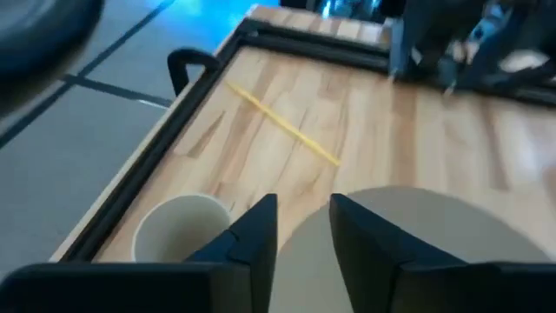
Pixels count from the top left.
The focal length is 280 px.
Q1. After mirroring the image left-to-right, is the white cup on the right or left side?
A1. right

Q2. If this image is rotated 90 degrees counterclockwise, would the white cup end up below or above the gripper?
A2. below

